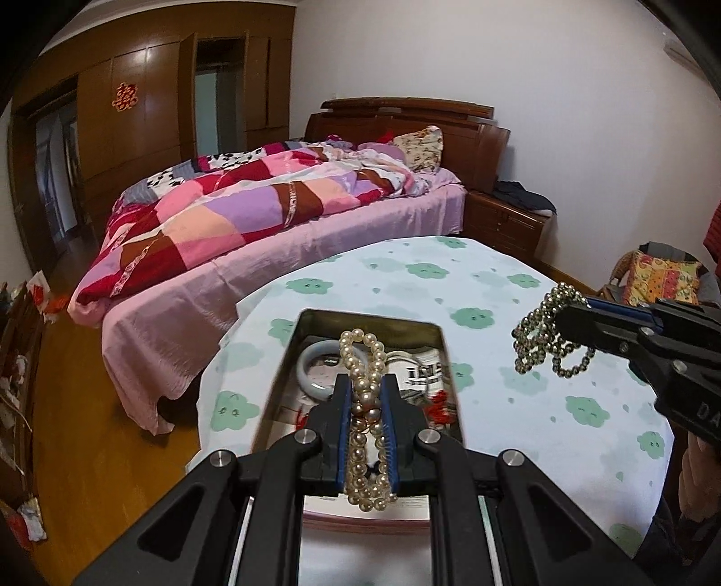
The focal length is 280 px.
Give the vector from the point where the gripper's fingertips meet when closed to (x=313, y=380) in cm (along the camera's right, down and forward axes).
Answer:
(-4.9, 3.3, 13.3)

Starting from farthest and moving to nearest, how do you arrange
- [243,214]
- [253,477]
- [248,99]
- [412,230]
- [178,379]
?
[248,99]
[412,230]
[243,214]
[178,379]
[253,477]

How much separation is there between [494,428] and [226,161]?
2.173m

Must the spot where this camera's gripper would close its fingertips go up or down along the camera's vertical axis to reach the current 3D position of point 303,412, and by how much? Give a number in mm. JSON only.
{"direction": "down", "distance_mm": 55}

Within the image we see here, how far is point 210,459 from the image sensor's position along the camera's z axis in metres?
0.062

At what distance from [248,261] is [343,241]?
0.377m

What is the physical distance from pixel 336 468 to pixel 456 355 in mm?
265

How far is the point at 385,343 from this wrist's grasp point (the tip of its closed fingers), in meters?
0.176

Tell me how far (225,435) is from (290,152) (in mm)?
1396

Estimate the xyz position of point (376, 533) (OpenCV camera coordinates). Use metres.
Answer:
(0.009, 0.154, 0.147)

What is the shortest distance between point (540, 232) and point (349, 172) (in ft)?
3.579

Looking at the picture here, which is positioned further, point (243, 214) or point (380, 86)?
point (380, 86)

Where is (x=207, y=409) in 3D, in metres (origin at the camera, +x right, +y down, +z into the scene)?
(-0.179, 0.112, 0.267)

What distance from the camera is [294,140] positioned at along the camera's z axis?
2743 mm

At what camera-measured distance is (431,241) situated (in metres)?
0.515

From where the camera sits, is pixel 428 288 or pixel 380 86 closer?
pixel 428 288

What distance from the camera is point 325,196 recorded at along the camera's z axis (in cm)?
101.9

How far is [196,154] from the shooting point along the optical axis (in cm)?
213.0

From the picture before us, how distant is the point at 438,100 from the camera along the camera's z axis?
153.3 cm

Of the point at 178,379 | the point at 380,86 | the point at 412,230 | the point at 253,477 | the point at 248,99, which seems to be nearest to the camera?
the point at 253,477

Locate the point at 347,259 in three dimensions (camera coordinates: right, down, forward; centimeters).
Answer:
(-2.7, -8.3, 44.9)

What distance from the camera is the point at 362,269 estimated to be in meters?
0.432

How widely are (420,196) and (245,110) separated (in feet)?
8.310

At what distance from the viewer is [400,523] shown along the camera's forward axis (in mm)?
127

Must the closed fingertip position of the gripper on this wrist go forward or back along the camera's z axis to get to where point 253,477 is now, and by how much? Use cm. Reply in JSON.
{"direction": "back", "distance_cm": 6.7}

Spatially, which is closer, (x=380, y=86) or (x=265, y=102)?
(x=380, y=86)

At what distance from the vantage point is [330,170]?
1210 millimetres
